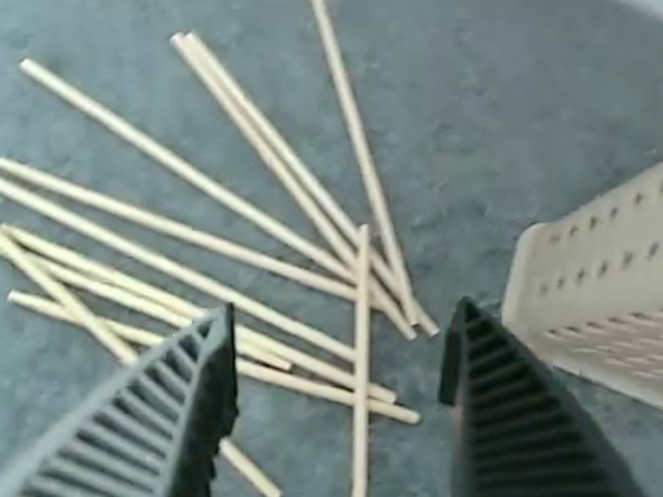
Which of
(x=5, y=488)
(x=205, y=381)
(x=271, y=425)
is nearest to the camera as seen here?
(x=5, y=488)

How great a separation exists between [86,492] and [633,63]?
0.435 meters

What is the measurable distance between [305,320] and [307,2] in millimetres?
177

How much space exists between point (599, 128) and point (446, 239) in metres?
0.123

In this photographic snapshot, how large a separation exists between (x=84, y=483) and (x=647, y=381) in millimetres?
329

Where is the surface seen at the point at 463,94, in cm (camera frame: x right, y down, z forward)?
(7.4, -8.6, 40.6)

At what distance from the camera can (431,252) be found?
37.3 centimetres

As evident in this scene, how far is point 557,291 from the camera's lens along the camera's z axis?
33.9cm

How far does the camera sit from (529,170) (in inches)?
15.85

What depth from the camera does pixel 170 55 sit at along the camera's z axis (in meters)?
0.369

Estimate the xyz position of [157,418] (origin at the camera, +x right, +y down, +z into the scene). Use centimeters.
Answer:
(-2.4, 2.3, 10.1)

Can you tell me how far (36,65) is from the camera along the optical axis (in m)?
0.348

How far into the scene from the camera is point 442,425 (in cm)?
34.8

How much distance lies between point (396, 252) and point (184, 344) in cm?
25.1

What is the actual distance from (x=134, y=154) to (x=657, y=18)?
33.0cm

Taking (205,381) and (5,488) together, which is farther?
(205,381)

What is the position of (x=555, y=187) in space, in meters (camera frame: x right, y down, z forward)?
(0.123, -0.033, 0.403)

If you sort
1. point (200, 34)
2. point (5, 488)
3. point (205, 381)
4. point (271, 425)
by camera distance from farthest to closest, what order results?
point (200, 34), point (271, 425), point (205, 381), point (5, 488)

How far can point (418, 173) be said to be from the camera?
385 mm

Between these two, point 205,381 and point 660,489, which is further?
point 660,489

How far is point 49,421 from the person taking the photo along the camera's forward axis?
1.010 feet

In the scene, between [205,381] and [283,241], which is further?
[283,241]

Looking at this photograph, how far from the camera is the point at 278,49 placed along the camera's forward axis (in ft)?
1.263
